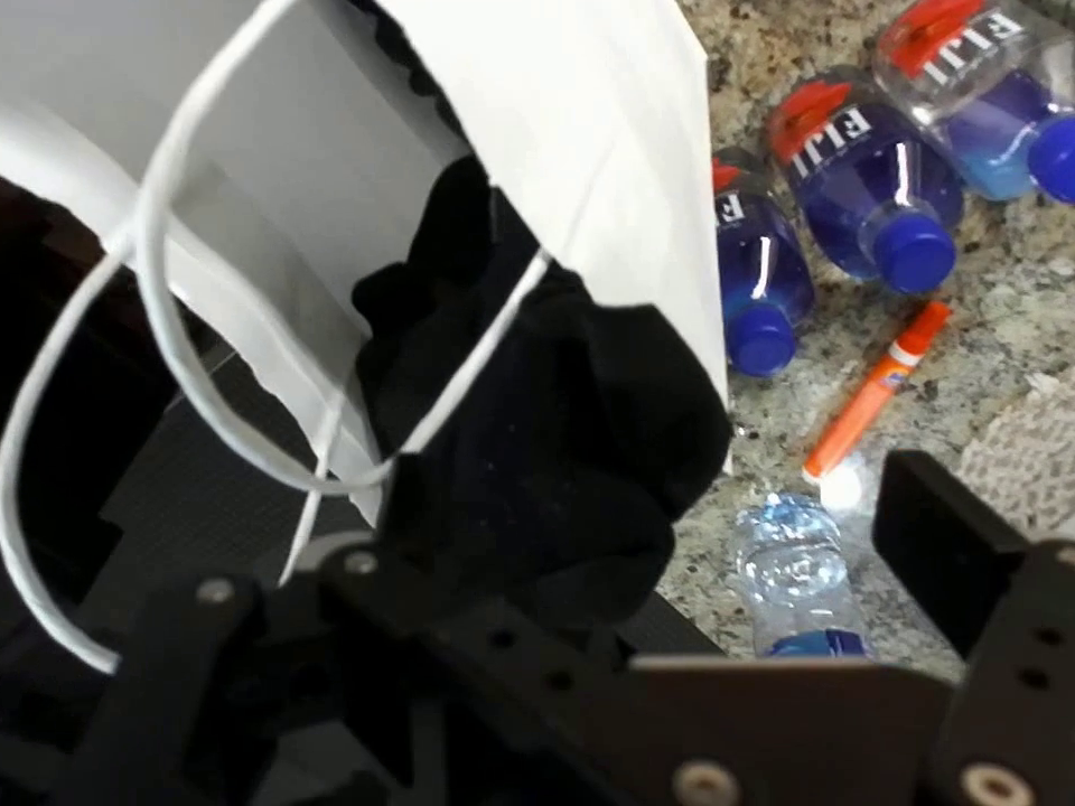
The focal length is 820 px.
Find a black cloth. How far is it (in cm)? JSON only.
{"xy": [545, 490], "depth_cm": 20.0}
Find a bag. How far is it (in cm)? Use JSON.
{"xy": [43, 82], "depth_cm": 20.7}
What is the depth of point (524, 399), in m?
0.197
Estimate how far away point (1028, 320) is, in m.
0.436
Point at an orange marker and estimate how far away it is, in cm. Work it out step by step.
Location: (899, 362)
Endpoints: (808, 479), (943, 303)
Size in the image = √((943 - 808)² + (479 - 303)²) = 222 px
Physical size ≈ 12.8 cm
Distance from the camera = focal length · physical size / size in the image = 820 · 12.8 / 222 = 47.3 cm
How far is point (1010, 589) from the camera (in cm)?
10.3
